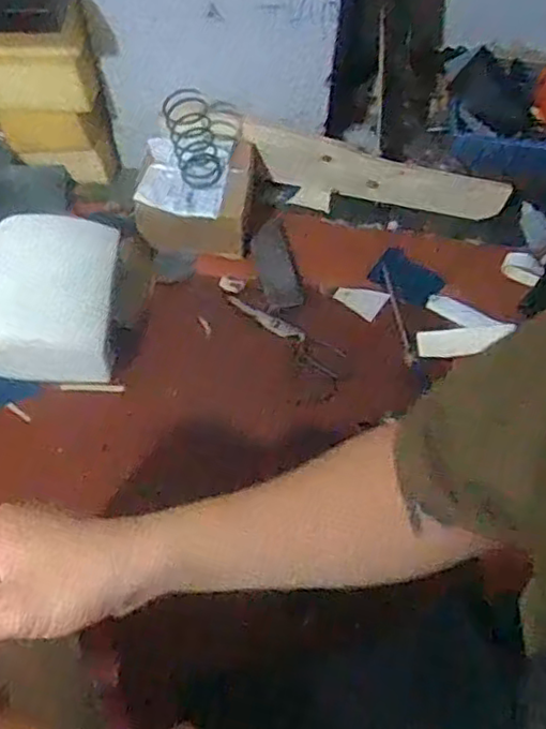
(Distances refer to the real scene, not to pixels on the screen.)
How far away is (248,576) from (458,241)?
746mm

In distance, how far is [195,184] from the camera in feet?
3.082

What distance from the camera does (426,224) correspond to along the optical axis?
3.433 feet

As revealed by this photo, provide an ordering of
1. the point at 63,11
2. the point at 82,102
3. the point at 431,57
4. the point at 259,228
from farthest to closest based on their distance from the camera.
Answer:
the point at 431,57 > the point at 259,228 > the point at 82,102 > the point at 63,11

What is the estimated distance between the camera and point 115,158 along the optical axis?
1.028 meters

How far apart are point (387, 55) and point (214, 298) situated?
20.35 inches

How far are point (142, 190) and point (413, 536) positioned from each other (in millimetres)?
642

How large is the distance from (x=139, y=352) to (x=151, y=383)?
0.048 meters

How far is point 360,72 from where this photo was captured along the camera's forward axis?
44.97 inches

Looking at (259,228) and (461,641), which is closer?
(461,641)

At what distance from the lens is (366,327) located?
0.962m

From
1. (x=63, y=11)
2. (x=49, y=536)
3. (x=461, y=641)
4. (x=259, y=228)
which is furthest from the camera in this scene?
(x=259, y=228)

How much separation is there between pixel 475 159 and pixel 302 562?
833mm

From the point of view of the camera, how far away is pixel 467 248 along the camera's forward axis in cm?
103.9

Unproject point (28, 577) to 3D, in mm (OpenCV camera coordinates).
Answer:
(-132, 114, 376)

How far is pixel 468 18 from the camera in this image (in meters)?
1.058

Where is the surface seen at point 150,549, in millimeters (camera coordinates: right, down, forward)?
(-70, 105, 401)

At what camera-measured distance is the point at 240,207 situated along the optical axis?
0.980 meters

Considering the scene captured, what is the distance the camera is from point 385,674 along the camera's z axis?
52.3 centimetres

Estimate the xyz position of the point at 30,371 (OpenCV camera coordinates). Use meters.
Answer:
(-0.312, 0.009, 0.877)

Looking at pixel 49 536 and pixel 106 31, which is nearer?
pixel 49 536

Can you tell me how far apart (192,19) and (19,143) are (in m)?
0.328
